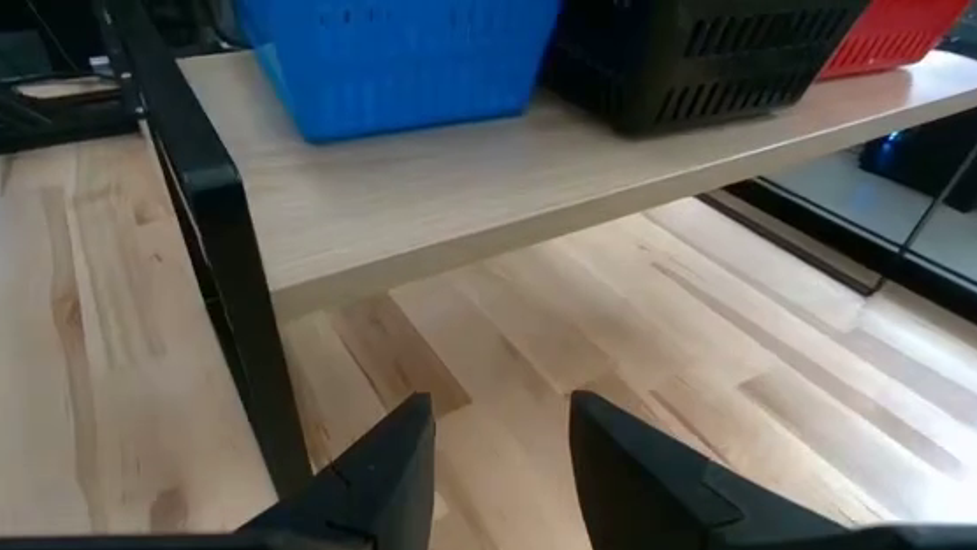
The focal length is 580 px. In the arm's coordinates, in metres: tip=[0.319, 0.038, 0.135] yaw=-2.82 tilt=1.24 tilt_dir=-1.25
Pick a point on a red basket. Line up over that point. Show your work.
Red basket: at (898, 28)
Going straight down, the gripper lands: below the image
Gap right in the image ≈ 0.198 m
Gap up in the image ≈ 0.223 m
Image right, in the arm's axes = (cos(yaw), sin(yaw)) = (cos(-2.82), sin(-2.82)) = (-0.949, -0.316)
Image up, in the arm's axes = (-sin(yaw), cos(yaw)) = (0.316, -0.949)
Move = gap right × image right + gap up × image up = 0.198 × (-0.949, -0.316) + 0.223 × (0.316, -0.949) = (-0.117, -0.274) m
Goal = tip + move = (0.319, 0.038) + (-0.117, -0.274) = (0.202, -0.236) m
Length of the move = √((-0.117)² + (-0.274)²) = 0.298 m
Lined up before moving (within 0.02 m)? 0.298 ≥ 0.02, so no
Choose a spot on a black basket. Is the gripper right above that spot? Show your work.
Black basket: at (668, 64)
Going straight down, the gripper lands: below the image
Gap right in the image ≈ 0.061 m
Gap up in the image ≈ 0.132 m
Image right, in the arm's axes = (cos(yaw), sin(yaw)) = (cos(-2.82), sin(-2.82)) = (-0.949, -0.316)
Image up, in the arm's axes = (-sin(yaw), cos(yaw)) = (0.316, -0.949)
Move = gap right × image right + gap up × image up = 0.061 × (-0.949, -0.316) + 0.132 × (0.316, -0.949) = (-0.016, -0.145) m
Goal = tip + move = (0.319, 0.038) + (-0.016, -0.145) = (0.303, -0.107) m
Length of the move = √((-0.016)² + (-0.145)²) = 0.146 m
Lined up (within 0.02 m)? 0.146 ≥ 0.02, so no
